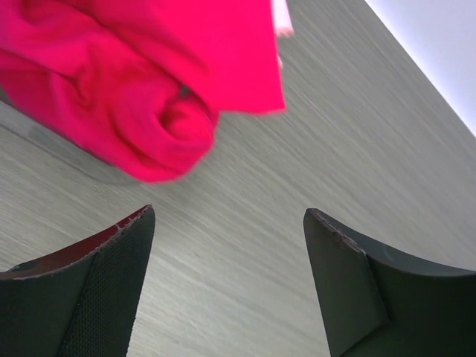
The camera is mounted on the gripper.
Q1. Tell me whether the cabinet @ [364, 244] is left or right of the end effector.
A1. I'd need a view that shows the cabinet, and this one doesn't.

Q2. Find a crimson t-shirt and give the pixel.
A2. [149, 104]

